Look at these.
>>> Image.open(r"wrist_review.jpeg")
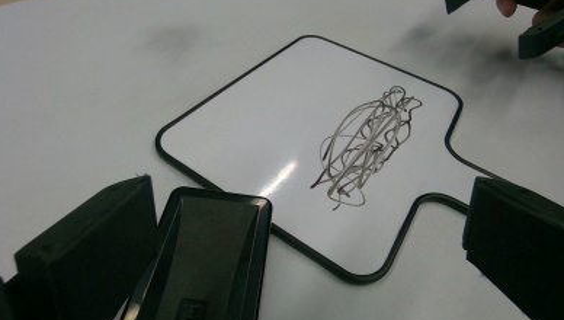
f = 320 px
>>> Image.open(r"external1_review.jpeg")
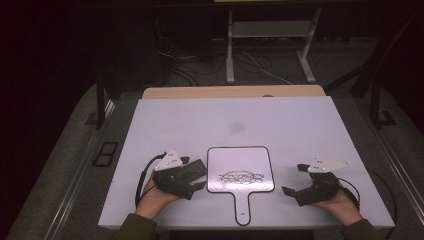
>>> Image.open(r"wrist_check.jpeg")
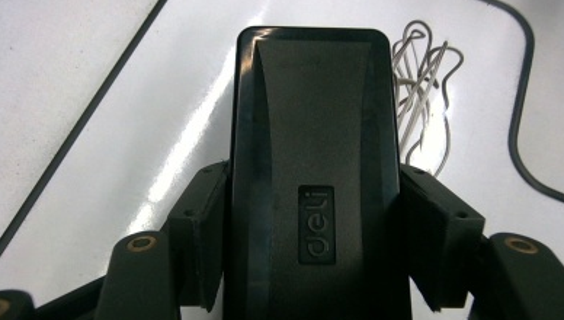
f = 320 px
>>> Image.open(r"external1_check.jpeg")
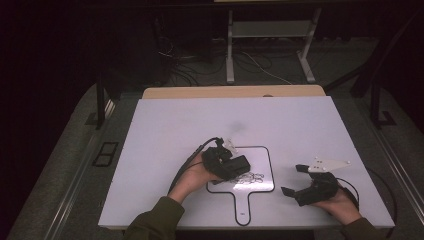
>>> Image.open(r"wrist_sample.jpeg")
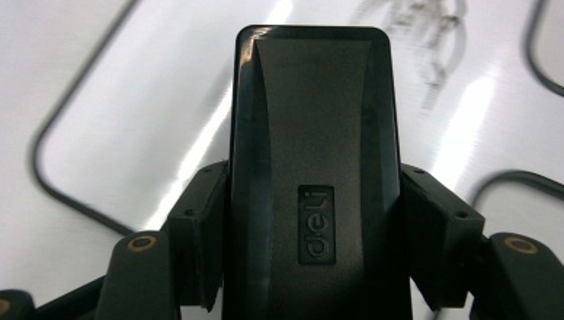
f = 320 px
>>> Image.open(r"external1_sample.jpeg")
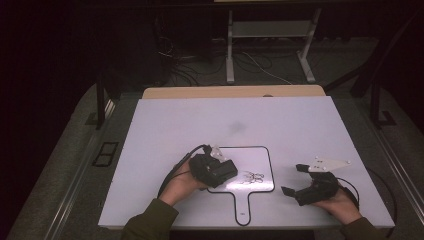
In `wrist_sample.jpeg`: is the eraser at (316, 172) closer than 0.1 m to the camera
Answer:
Yes
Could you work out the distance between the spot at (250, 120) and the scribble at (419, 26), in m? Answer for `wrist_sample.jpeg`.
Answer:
Just about 0.095 m.
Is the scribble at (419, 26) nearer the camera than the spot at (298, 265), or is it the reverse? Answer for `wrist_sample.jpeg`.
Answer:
That would be the spot at (298, 265).
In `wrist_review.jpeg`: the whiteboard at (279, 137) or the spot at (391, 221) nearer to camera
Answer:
I'd say the spot at (391, 221).
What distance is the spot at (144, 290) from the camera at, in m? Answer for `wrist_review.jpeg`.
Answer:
0.119 m from the camera.
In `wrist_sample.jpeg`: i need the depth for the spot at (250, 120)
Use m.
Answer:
0.083 m, roughly.
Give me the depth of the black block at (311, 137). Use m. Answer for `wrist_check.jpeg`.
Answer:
Estimated at 0.082 m.
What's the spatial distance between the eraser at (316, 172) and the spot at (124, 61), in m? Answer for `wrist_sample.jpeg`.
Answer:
Just about 0.103 m.
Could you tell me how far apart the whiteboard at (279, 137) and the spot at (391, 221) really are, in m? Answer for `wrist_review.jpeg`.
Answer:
Just about 0.090 m.
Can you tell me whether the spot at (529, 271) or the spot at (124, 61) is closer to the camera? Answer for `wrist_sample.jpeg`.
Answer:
It's the spot at (529, 271).
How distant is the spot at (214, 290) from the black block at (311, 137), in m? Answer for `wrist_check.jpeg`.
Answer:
Around 0.044 m, point to point.
